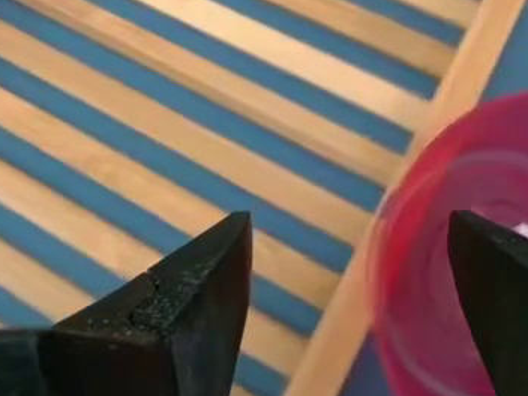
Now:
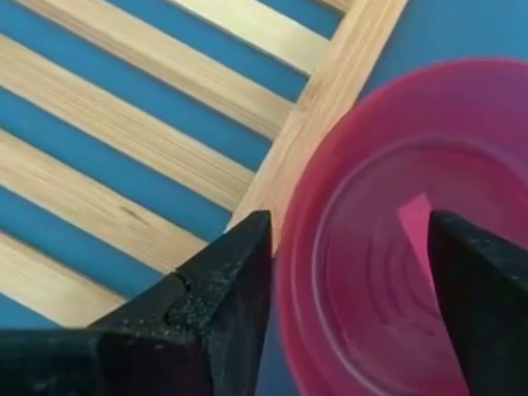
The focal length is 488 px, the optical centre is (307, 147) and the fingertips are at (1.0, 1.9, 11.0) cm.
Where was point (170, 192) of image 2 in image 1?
[300, 229]
